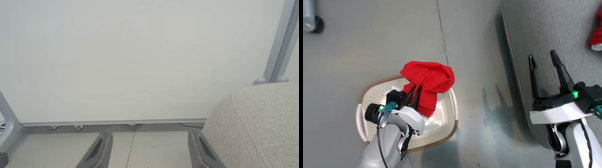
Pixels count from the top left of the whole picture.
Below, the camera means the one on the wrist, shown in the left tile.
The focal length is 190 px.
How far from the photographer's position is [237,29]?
0.575 meters

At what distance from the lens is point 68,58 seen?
2.046 feet

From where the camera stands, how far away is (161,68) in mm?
632

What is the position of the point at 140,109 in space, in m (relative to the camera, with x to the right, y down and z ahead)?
(-0.033, 0.095, 0.706)

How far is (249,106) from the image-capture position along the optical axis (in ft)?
1.029

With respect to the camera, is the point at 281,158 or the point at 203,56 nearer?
the point at 281,158

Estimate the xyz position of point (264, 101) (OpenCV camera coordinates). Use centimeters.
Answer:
(19.0, 2.9, 30.8)

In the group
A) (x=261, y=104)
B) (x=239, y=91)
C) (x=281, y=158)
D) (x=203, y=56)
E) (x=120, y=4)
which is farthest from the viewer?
(x=203, y=56)

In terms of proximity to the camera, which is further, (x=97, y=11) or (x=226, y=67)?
(x=226, y=67)

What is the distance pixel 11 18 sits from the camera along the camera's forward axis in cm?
57.3

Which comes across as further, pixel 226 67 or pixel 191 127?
pixel 191 127

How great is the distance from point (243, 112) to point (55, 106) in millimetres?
661

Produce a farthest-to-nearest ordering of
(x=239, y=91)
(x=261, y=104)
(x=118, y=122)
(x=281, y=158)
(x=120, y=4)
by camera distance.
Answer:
(x=118, y=122) > (x=120, y=4) > (x=239, y=91) > (x=261, y=104) > (x=281, y=158)

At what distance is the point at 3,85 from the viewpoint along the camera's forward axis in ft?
2.217

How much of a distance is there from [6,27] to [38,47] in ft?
0.333

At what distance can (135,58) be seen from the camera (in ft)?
2.031

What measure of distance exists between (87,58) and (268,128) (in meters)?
0.539

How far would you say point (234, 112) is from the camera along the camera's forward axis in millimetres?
320

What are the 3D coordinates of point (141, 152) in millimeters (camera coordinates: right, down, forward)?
(-28, 258, 670)

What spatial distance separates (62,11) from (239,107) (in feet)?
1.727

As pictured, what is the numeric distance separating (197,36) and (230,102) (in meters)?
0.291

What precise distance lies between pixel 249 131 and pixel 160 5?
41.8 centimetres

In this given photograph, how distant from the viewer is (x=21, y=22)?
57.8 centimetres
